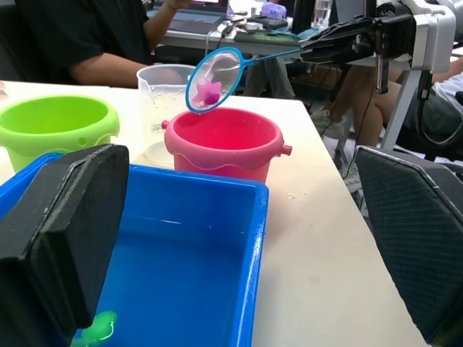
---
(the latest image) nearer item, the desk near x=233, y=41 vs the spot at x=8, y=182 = spot at x=8, y=182
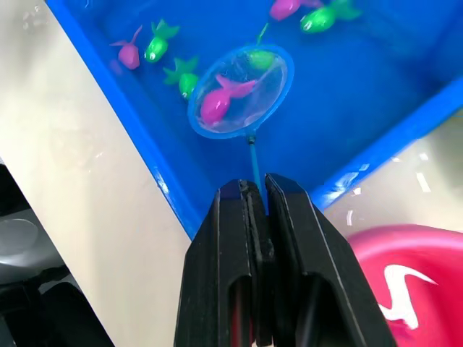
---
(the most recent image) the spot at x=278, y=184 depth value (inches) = 3.2
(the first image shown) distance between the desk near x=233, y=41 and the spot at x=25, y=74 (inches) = 24.5
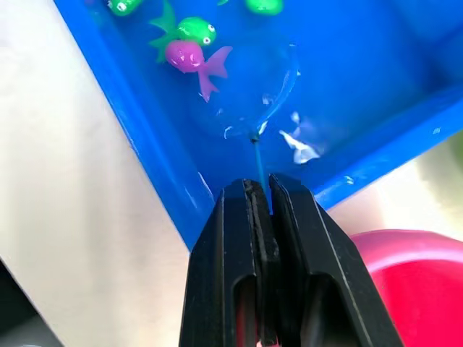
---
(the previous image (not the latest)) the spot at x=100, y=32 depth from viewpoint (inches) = 9.5
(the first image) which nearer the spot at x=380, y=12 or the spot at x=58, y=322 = spot at x=58, y=322
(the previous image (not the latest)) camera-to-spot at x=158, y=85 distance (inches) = 8.8
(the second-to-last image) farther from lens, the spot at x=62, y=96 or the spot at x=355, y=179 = spot at x=62, y=96
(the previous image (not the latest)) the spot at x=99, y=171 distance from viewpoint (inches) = 9.6
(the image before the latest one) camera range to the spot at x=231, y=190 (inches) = 3.2
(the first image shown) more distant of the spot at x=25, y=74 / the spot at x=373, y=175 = spot at x=25, y=74
